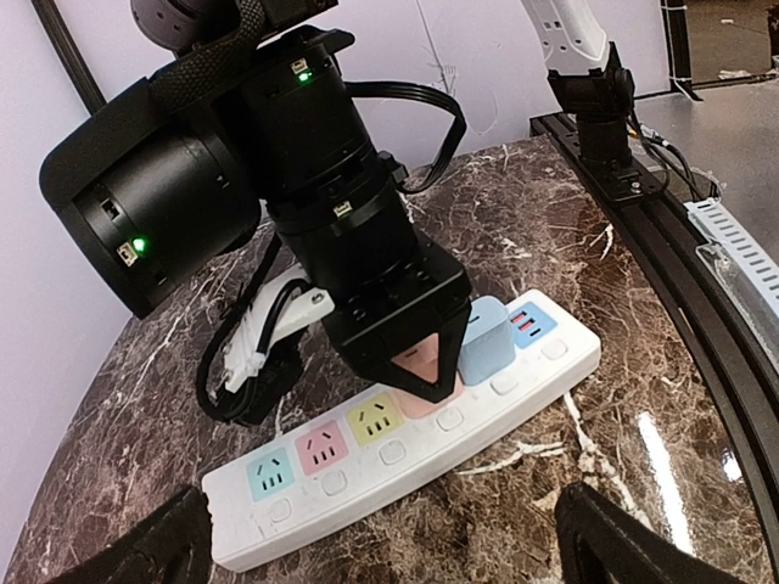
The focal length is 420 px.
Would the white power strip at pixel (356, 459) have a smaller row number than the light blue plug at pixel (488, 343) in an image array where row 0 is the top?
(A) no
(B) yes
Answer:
A
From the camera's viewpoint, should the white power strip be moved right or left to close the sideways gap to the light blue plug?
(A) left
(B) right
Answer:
B
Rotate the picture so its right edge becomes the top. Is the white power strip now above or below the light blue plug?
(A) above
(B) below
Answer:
B
